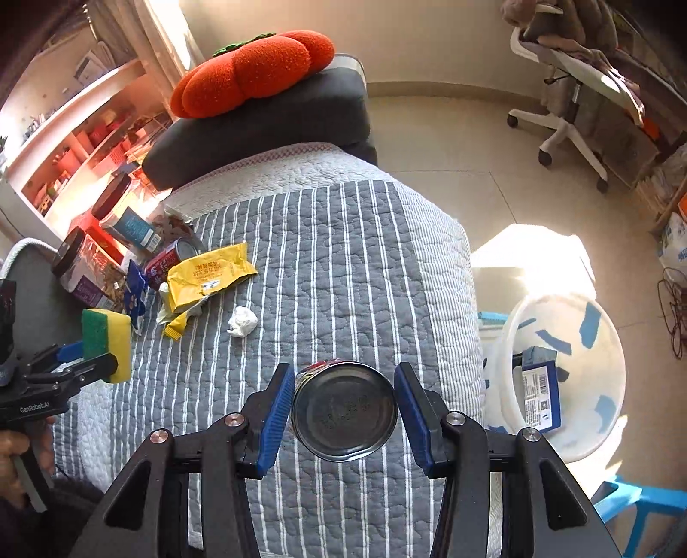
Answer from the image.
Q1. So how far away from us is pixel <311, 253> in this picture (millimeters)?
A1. 345 mm.

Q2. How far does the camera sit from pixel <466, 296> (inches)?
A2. 11.4 in.

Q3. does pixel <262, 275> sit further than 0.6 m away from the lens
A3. Nope.

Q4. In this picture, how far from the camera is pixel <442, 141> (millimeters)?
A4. 879 mm.

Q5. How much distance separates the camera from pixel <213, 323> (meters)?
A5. 0.326 m.

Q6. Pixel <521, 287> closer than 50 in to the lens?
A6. Yep.

